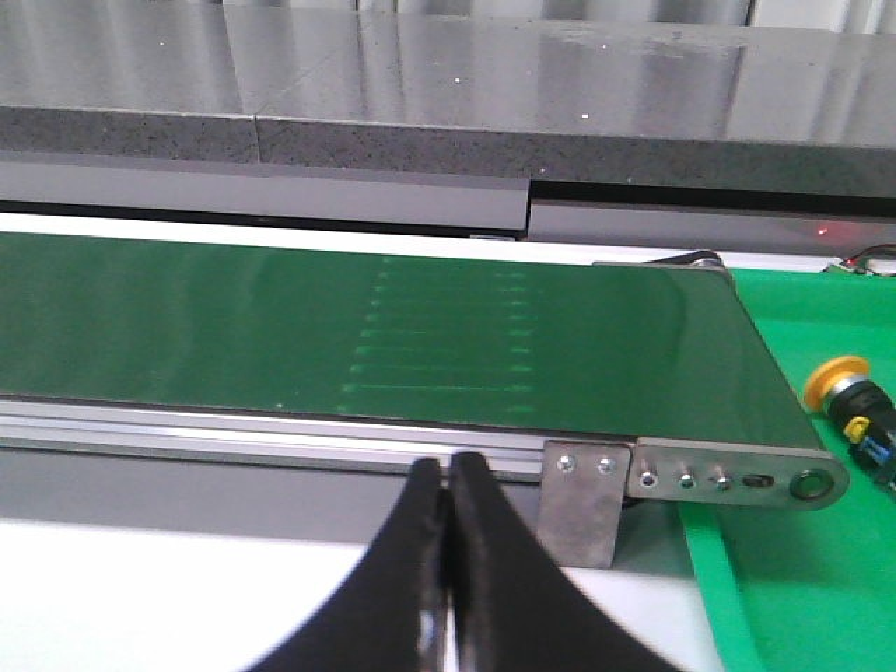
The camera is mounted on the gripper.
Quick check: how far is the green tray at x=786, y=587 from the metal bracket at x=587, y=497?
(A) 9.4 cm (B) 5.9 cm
(A) 9.4 cm
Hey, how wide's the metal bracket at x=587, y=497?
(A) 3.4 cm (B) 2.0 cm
(A) 3.4 cm
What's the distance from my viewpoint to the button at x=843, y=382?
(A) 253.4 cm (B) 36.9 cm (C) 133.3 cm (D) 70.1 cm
(B) 36.9 cm
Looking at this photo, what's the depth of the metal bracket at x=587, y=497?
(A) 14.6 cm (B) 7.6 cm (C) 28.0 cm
(C) 28.0 cm
